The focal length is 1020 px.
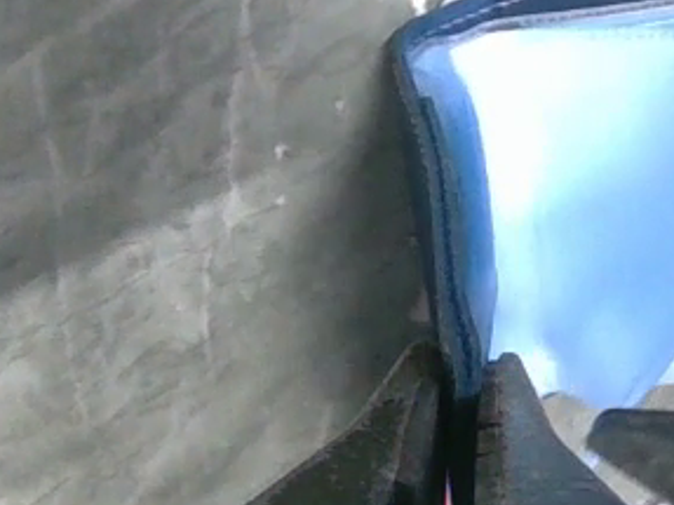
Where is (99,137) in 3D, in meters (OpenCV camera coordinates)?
(-0.034, -0.017, 0.159)

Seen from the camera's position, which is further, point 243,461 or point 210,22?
point 243,461

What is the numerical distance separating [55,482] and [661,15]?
134 millimetres

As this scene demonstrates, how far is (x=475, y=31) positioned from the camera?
0.603 ft

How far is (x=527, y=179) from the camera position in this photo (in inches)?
7.51

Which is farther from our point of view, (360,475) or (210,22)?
(210,22)

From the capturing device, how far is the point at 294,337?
197 mm

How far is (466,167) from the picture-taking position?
0.599 ft

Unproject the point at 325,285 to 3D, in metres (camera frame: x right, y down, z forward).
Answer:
(-0.001, 0.006, 0.195)

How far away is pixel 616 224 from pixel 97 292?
0.10m

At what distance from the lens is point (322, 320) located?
0.20 m

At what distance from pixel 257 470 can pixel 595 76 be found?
101 mm

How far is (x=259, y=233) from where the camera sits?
0.598ft

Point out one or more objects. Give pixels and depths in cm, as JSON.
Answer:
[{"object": "card holder", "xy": [602, 179], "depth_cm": 19.2}]

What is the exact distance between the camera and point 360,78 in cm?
18.0

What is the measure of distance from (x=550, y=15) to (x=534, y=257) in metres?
0.05

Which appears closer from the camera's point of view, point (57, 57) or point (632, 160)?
point (57, 57)

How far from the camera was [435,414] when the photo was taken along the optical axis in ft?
0.38
